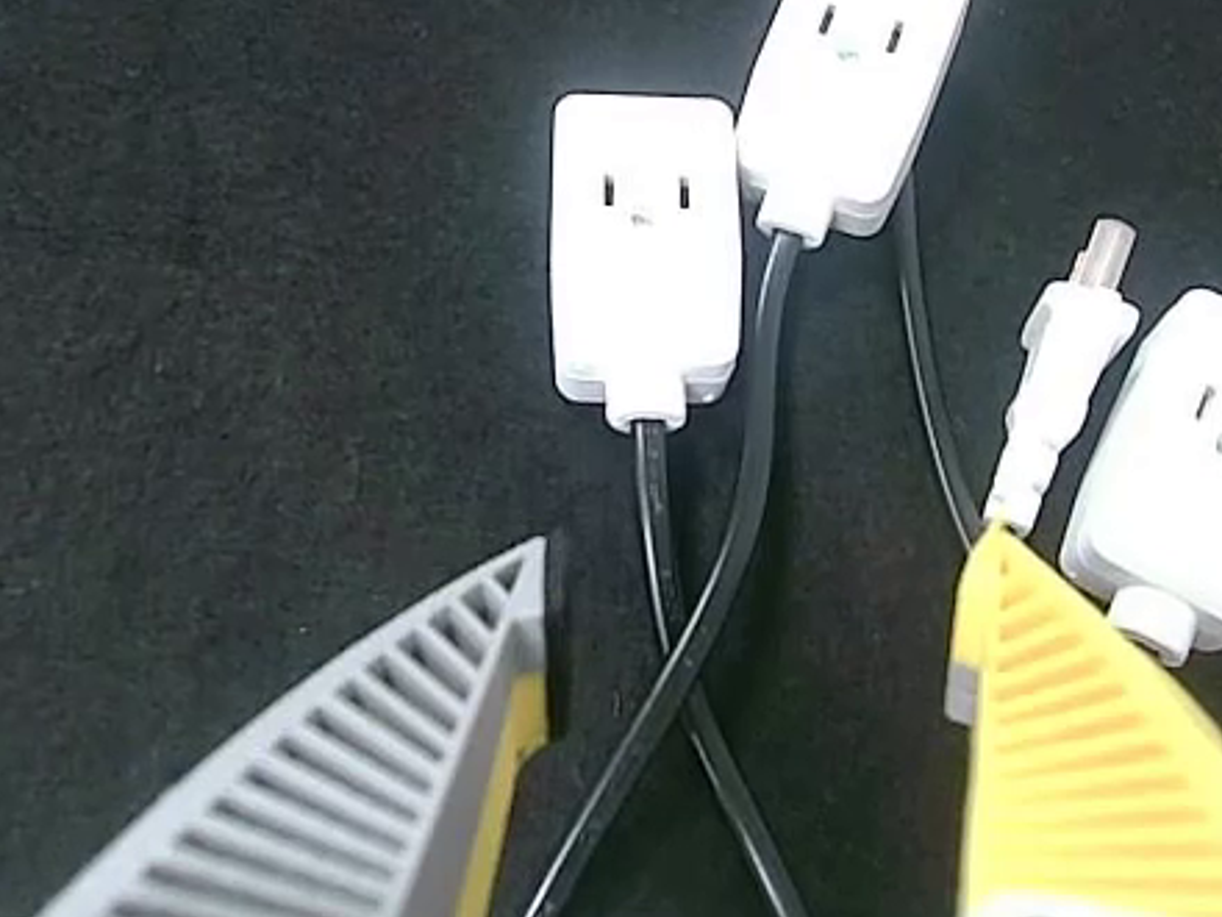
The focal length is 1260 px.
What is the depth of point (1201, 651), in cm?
19.3
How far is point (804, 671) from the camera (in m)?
0.187
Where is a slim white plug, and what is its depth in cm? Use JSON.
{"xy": [1078, 326], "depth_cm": 19.5}
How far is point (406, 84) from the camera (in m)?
0.229
